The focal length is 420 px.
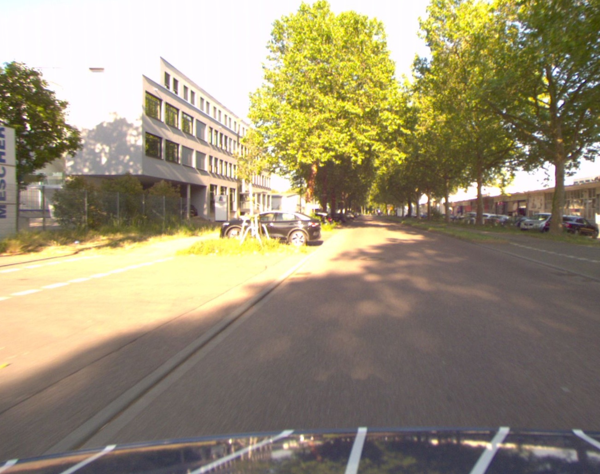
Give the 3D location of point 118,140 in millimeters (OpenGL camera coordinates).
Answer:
(-14377, 8015, -36814)

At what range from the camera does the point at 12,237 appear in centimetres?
1711

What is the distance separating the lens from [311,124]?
27235 millimetres

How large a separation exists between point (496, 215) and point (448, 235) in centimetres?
1629

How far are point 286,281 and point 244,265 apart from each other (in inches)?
130

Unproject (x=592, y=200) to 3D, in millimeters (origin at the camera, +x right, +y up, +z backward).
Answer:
(32256, 3899, -41420)

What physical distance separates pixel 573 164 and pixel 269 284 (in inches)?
1018

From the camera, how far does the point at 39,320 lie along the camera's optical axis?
7142 mm

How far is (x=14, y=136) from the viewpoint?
17980mm

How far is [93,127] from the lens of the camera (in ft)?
117

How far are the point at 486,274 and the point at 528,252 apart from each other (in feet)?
17.5

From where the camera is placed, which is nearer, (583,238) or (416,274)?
(416,274)

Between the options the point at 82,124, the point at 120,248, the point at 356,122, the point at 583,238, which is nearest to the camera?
the point at 583,238

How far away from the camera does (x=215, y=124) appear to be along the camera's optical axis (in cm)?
5063

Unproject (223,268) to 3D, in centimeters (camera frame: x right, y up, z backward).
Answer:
(-214, -91, -1311)

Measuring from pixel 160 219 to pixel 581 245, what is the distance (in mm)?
22655

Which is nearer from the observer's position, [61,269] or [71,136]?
[61,269]

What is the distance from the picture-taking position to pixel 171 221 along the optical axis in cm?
2948

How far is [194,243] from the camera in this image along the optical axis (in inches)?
770

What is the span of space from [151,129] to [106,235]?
18.2 m

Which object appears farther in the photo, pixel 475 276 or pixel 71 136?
pixel 71 136

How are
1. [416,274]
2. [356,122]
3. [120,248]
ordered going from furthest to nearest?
[356,122] > [120,248] > [416,274]

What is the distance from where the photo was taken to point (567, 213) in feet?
77.4
